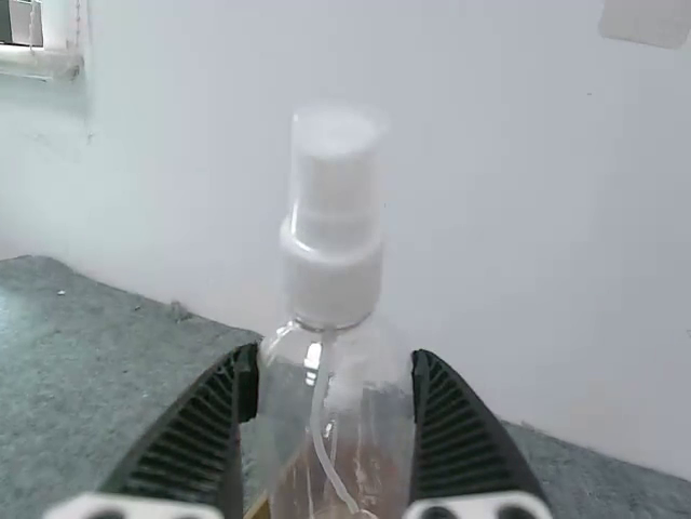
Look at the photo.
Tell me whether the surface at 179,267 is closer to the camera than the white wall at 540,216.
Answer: No.
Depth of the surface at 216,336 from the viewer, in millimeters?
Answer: 553mm.
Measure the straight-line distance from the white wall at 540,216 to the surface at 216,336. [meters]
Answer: 0.365m.
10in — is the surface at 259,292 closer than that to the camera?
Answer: No.
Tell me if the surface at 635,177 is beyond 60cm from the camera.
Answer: No.
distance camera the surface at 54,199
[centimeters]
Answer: 64.0cm.
